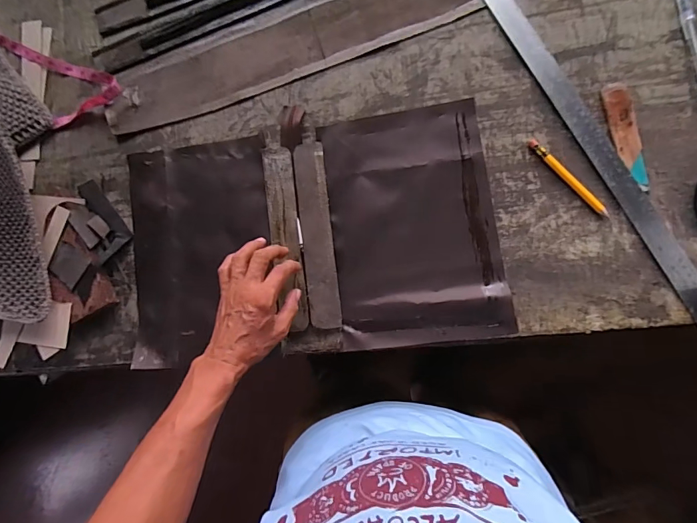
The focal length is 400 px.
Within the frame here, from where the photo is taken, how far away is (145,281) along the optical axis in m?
0.550

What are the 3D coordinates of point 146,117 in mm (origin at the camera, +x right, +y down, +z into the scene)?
(-287, -205, 561)

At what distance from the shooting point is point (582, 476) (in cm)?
89.4

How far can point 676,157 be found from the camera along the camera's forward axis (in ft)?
1.603

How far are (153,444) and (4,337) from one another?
1.196 ft

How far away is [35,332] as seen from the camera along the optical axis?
0.534 meters

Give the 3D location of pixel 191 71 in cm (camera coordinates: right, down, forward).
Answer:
(-22.3, -26.9, 56.1)

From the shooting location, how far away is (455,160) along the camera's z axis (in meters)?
0.511

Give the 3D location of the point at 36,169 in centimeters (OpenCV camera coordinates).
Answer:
(-46.5, -13.7, 58.0)

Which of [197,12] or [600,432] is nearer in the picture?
[197,12]

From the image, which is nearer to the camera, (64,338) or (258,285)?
(258,285)

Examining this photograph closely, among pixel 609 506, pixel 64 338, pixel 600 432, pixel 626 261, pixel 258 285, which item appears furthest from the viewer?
pixel 600 432

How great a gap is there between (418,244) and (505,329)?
0.471ft

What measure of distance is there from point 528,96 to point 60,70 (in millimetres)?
662

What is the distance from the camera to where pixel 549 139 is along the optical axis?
1.652 feet

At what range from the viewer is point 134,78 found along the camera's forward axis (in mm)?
565

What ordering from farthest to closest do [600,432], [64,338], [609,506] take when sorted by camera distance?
[600,432] > [609,506] > [64,338]

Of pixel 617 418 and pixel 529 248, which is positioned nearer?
pixel 529 248

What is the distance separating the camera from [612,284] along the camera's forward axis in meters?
0.486

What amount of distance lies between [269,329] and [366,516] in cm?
21.7

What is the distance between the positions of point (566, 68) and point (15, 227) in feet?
2.484

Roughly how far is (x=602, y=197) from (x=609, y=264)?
0.079 m

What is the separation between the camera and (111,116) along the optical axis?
55.6cm
